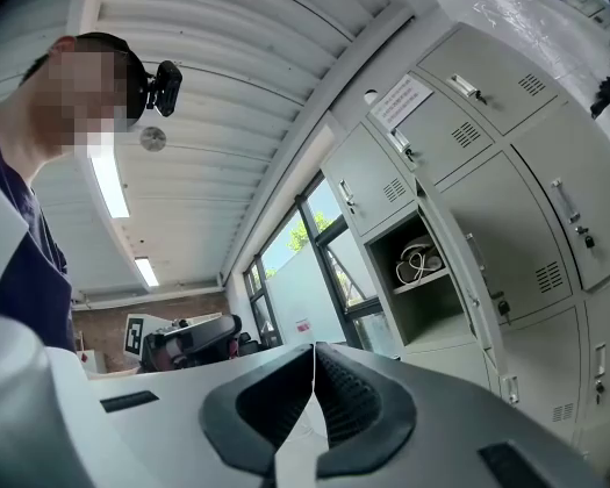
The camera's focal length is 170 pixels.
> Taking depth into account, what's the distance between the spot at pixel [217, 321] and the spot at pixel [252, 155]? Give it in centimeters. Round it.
200
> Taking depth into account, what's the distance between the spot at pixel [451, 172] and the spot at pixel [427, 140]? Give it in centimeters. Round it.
13
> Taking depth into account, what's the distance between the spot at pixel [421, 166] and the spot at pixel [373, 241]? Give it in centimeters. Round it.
31
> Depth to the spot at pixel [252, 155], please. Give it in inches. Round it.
71
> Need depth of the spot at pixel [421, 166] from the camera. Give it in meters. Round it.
0.47
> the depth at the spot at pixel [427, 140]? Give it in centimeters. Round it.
44
